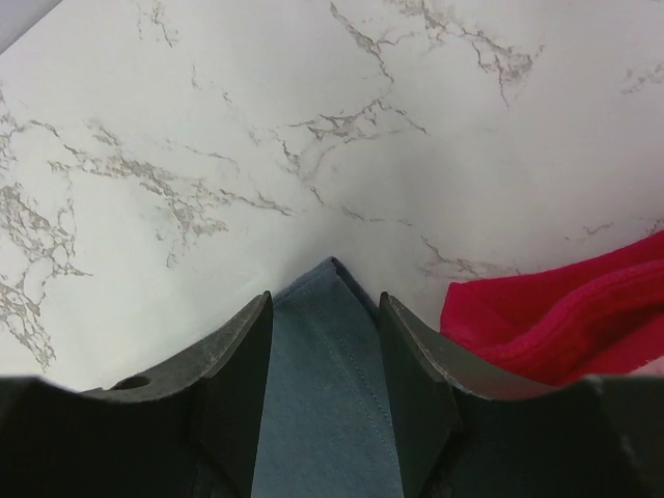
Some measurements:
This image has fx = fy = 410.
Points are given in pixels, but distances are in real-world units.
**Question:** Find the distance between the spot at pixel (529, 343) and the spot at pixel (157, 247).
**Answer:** Around 14.8cm.

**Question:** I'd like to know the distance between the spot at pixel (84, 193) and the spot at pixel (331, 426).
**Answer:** My estimate is 14.9cm.

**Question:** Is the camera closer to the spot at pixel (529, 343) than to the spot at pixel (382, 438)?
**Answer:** Yes.

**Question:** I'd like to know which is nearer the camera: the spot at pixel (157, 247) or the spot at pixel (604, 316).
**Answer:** The spot at pixel (604, 316) is closest.

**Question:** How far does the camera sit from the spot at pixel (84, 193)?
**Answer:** Around 18.2cm.

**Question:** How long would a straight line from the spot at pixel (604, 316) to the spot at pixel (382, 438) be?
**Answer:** That's roughly 8.9cm.

